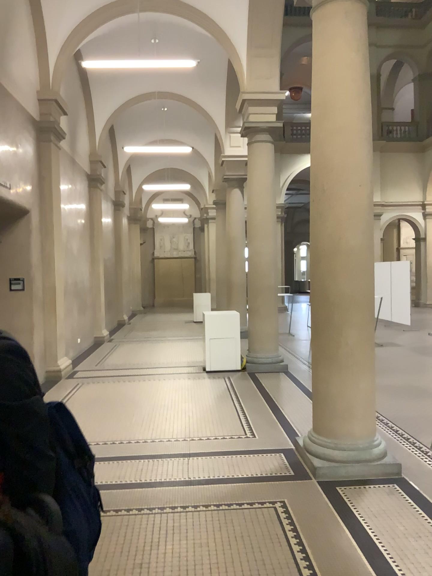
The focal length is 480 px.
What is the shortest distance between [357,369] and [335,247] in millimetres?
1032

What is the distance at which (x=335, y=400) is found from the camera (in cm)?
407

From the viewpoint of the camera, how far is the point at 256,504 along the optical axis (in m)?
3.44

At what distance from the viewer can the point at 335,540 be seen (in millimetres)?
2967

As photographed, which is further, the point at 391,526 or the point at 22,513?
the point at 391,526

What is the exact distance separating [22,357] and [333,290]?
3.14 m

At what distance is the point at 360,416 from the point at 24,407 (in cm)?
343

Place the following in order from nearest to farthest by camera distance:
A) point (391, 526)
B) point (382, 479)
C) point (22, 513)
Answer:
point (22, 513)
point (391, 526)
point (382, 479)

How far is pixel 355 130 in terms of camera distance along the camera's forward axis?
13.1 ft

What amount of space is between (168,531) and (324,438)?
159 centimetres

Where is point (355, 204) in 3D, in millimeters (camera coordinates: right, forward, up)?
(1162, 3986, 637)

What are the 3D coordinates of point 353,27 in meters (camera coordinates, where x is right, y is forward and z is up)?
(1.14, 3.96, 2.09)

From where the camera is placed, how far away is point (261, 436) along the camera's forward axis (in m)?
4.76

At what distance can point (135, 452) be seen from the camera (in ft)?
14.6

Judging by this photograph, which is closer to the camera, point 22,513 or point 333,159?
point 22,513

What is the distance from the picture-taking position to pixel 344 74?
3.97 meters

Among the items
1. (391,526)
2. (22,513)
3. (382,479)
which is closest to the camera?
(22,513)

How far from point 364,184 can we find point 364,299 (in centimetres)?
95

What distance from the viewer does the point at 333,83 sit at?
397 centimetres

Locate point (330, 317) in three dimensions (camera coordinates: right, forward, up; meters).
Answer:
(0.98, 4.07, -0.30)

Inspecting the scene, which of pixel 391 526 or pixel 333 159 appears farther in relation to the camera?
pixel 333 159

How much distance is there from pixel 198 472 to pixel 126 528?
96cm

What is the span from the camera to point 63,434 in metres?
1.33
